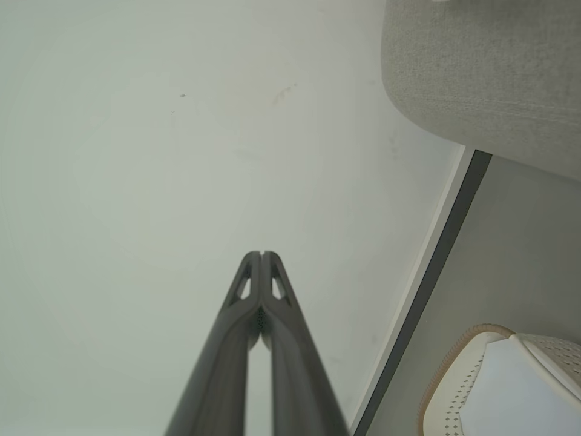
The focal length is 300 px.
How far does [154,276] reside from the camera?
0.614 m

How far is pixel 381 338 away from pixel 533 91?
2.280ft

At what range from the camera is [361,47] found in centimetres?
51.2

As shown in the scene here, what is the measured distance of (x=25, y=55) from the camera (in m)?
0.434

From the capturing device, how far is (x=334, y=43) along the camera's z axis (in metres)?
0.504

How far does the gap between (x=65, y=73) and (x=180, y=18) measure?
0.207m

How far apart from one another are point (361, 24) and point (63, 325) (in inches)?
34.32

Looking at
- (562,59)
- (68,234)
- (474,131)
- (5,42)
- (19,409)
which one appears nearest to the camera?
(562,59)

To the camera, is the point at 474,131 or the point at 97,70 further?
the point at 97,70

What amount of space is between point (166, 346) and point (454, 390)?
0.616 m

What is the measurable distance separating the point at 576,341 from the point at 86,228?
849mm

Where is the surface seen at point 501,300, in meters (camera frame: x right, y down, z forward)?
(0.391, 0.154, 0.559)

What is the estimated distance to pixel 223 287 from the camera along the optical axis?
0.643 metres

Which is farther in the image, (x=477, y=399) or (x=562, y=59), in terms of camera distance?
(x=477, y=399)

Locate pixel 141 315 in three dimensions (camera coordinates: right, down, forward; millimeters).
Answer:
(-352, 228, 646)

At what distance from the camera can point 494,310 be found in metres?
0.569

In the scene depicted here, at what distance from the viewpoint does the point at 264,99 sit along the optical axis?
519 mm

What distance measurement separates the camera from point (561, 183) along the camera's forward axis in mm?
485

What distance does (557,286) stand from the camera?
0.467 meters

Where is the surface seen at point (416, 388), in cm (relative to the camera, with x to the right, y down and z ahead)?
(32.4, 43.9, 74.4)

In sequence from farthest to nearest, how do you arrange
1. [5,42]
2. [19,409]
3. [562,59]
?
[19,409], [5,42], [562,59]

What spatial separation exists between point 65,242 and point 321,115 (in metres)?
0.562
